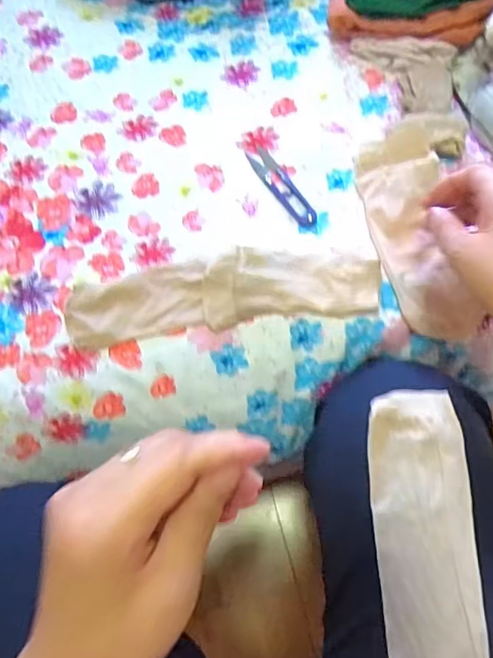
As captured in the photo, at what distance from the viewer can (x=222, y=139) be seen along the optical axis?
0.51 meters

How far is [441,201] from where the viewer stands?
394 millimetres

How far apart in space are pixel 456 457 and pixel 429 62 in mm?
393

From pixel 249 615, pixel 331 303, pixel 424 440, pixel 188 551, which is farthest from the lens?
pixel 249 615

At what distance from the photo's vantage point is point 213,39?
0.55m

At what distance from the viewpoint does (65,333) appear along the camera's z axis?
1.468ft

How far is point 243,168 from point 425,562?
0.37 m

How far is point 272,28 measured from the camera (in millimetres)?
551

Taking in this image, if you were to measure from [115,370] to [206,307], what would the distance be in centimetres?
9.8

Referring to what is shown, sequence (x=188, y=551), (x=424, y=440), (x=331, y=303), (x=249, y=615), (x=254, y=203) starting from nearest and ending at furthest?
(x=188, y=551) → (x=424, y=440) → (x=331, y=303) → (x=254, y=203) → (x=249, y=615)

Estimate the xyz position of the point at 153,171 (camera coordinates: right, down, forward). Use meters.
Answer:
(-0.091, -0.154, 0.497)

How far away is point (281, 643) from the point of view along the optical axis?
0.76 m

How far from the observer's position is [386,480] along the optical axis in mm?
369

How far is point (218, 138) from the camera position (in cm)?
50.9

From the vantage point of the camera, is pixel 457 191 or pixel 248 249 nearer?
pixel 457 191

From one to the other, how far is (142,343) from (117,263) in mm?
82

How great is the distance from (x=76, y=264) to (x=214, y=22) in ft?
1.04

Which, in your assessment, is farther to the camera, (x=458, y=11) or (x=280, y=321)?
(x=458, y=11)

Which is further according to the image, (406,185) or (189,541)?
(406,185)

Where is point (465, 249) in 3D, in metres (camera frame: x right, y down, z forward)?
(0.146, -0.053, 0.337)

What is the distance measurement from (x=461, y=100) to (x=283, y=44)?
19.4 centimetres

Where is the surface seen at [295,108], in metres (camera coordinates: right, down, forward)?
(0.049, -0.225, 0.517)

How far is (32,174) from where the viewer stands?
1.623ft
